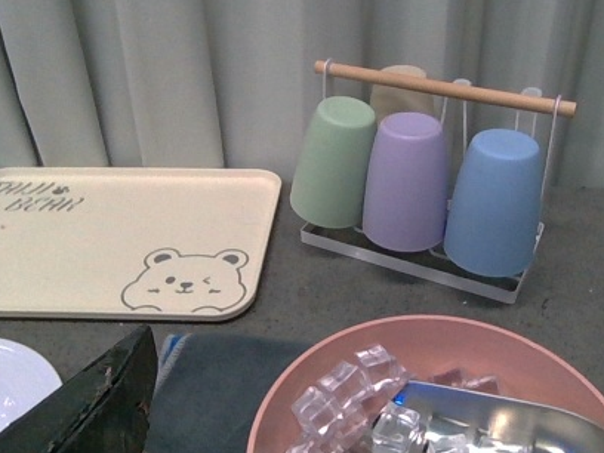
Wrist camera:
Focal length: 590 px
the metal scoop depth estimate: 29.9 cm
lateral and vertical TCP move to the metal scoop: right: 11.1 cm and down: 18.7 cm
